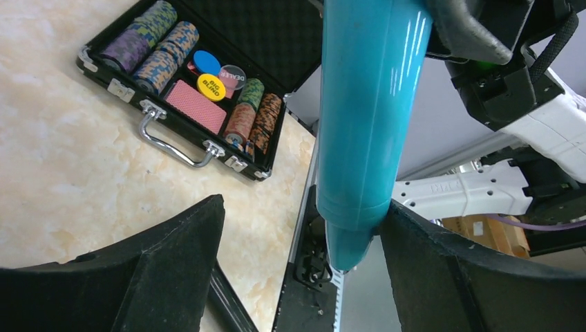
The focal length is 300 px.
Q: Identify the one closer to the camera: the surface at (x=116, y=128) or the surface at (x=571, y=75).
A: surface at (x=116, y=128)
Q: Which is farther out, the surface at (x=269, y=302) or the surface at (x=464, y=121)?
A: surface at (x=464, y=121)
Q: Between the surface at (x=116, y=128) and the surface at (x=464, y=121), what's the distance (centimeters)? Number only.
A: 67.6
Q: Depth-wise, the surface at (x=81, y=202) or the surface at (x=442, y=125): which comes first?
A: surface at (x=81, y=202)
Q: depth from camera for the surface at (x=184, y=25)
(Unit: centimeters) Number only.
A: 48.6
